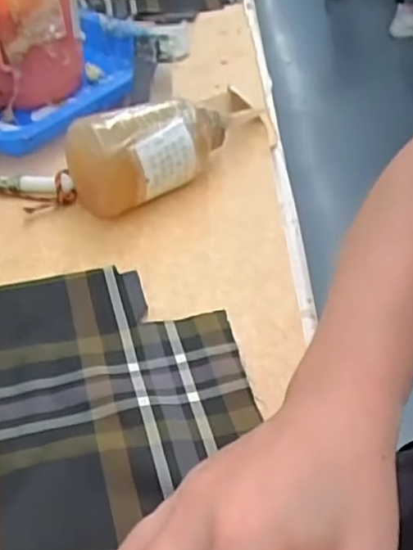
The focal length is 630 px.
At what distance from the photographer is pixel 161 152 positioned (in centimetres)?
44.0

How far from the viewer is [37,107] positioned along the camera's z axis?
569 millimetres

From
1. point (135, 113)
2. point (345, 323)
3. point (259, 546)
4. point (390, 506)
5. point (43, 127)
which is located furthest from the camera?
point (43, 127)

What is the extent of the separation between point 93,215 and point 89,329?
11.5cm

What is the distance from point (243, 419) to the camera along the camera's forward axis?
322mm

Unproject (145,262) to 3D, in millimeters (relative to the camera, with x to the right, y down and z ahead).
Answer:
(-41, -7, 423)

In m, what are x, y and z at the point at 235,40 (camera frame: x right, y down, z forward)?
(0.028, -0.234, 0.686)

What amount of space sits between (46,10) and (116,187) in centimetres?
18.8

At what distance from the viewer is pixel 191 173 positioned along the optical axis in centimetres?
47.0

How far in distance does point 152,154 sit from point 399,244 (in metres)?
0.19

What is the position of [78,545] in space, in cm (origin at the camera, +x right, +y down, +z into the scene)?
(-5.8, 12.2, 26.5)

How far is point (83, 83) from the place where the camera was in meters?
0.62

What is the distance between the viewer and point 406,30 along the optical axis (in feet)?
8.68

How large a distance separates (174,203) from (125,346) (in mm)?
146

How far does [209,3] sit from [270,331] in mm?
543

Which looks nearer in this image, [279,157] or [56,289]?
[56,289]

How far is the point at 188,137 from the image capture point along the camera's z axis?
1.485ft

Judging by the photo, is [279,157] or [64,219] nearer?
[64,219]

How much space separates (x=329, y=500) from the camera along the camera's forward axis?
0.22m

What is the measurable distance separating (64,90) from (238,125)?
0.634 feet

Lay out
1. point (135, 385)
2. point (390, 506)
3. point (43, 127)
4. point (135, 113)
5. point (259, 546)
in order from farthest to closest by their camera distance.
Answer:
1. point (43, 127)
2. point (135, 113)
3. point (135, 385)
4. point (390, 506)
5. point (259, 546)

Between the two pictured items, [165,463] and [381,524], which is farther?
[165,463]

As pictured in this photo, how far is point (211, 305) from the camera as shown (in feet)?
1.27
